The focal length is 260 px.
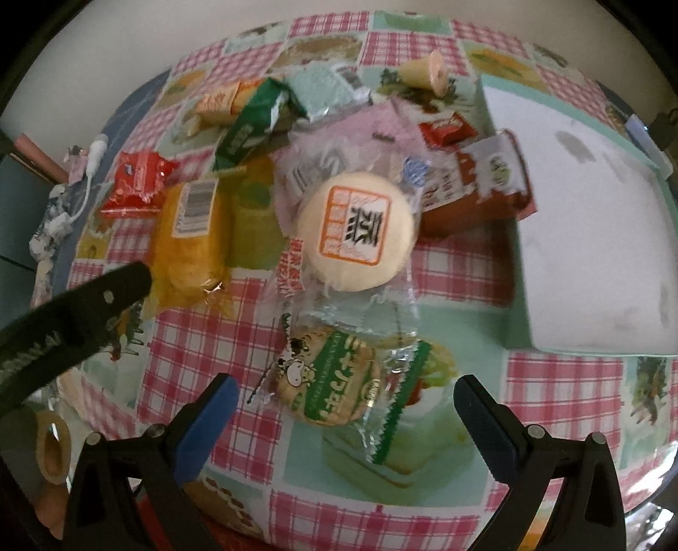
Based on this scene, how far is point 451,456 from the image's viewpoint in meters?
0.11

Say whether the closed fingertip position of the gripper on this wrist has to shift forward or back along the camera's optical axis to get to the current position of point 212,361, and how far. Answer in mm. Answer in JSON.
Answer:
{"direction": "forward", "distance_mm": 21}

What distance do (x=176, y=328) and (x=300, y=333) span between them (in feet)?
0.35

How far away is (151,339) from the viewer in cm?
16.2

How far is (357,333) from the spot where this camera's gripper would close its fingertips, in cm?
2.0

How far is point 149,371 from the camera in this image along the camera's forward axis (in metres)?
0.15

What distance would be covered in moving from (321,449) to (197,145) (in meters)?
0.29

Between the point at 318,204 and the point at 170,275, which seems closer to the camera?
the point at 318,204

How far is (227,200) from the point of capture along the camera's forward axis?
16.6 centimetres

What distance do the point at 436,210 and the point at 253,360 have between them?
136mm

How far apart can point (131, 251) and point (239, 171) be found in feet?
0.45

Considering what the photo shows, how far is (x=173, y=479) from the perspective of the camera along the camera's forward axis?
1.71 inches

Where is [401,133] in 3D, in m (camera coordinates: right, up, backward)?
(0.033, 0.095, -0.126)

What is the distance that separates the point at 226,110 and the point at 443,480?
1.046ft

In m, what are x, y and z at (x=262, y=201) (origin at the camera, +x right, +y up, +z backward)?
(-0.059, 0.070, -0.172)

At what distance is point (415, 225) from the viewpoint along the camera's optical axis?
10.5 cm

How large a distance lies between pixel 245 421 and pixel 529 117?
13.37 inches

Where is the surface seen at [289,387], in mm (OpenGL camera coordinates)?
(-26, -43, -120)

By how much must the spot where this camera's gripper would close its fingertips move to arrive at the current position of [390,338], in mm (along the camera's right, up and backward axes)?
(24, 15, -10)

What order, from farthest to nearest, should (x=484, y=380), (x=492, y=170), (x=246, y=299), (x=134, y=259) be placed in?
(x=134, y=259), (x=246, y=299), (x=484, y=380), (x=492, y=170)

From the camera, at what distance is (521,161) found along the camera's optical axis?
9.0 cm

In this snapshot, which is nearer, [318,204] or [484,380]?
[318,204]

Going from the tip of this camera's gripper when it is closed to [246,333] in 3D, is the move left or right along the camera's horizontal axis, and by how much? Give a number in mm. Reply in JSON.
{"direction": "left", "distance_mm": 61}

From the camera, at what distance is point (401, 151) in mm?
103

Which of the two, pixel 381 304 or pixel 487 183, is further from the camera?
pixel 381 304

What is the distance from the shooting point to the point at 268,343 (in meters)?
0.15

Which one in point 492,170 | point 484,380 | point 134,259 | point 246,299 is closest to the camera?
point 492,170
